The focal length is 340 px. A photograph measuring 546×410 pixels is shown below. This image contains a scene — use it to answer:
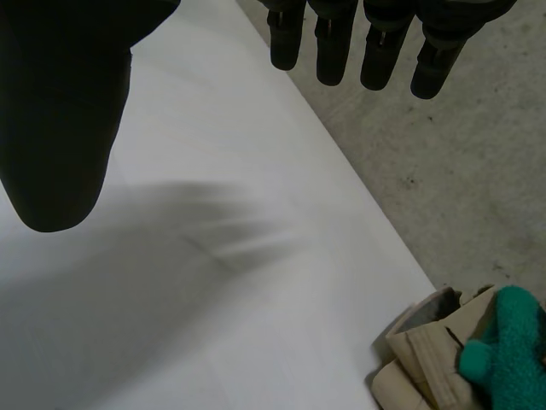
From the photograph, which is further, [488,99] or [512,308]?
[488,99]

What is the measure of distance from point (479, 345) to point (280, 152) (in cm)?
28.0

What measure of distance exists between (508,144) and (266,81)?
415 millimetres

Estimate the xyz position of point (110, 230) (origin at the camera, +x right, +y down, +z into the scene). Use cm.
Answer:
(-8.4, 1.5, 17.6)

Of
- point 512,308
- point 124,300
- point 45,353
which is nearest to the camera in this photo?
point 45,353

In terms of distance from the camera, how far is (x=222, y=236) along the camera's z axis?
24.1cm

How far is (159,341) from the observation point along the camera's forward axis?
6.30 inches

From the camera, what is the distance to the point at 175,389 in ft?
0.50

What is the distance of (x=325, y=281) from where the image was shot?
312 mm

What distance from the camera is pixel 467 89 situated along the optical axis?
576 mm

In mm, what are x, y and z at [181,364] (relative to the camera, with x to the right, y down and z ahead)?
(-43, 78, 162)

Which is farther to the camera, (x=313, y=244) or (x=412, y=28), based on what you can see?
(x=412, y=28)

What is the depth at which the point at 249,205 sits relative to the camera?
0.958ft

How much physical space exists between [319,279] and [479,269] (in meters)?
0.42

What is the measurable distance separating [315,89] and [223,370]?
25.64 inches

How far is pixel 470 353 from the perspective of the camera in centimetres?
24.7

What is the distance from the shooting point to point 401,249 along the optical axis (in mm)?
593
